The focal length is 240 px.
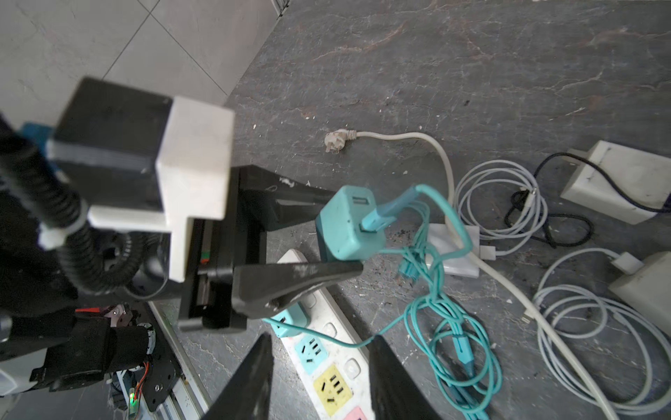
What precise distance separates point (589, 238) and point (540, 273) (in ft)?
0.17

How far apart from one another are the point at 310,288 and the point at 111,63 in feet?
2.03

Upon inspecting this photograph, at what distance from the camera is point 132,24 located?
1.547 ft

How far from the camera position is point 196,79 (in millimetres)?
594

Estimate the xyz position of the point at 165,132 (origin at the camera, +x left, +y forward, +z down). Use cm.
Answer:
(4.7, 7.2, -2.2)

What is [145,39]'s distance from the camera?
0.49 metres

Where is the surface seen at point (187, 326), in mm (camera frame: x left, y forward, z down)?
(68, 120, 56)

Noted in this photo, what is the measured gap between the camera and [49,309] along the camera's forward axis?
0.15 meters

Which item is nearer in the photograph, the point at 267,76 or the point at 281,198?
the point at 281,198

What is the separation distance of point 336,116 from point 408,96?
121 millimetres

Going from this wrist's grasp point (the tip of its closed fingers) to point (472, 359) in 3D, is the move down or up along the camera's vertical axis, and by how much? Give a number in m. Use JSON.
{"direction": "down", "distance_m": 0.087}

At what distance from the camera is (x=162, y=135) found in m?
0.07

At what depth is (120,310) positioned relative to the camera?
1.496 feet

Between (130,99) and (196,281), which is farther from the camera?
(196,281)

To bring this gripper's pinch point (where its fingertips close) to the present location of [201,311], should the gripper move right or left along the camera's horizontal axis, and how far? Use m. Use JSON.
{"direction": "left", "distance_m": 0.063}

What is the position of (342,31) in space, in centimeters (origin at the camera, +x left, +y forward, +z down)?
(-4.5, 48.3, -34.2)

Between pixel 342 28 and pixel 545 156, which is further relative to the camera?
pixel 342 28

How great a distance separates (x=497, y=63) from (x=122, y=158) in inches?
17.11

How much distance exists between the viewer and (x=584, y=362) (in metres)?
0.21

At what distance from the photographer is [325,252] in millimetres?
159

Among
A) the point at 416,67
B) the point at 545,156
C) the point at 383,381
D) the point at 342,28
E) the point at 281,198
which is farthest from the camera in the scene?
the point at 342,28

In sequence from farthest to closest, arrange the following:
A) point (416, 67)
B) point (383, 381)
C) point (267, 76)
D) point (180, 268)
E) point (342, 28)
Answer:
point (267, 76) > point (342, 28) > point (416, 67) > point (180, 268) > point (383, 381)

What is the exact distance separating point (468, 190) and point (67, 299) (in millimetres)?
376

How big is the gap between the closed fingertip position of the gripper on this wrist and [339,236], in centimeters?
6.2

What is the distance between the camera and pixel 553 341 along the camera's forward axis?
21.0 centimetres

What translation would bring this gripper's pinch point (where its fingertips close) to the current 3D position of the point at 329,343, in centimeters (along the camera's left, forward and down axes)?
(-1.1, 17.7, 9.4)

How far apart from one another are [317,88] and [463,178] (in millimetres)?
310
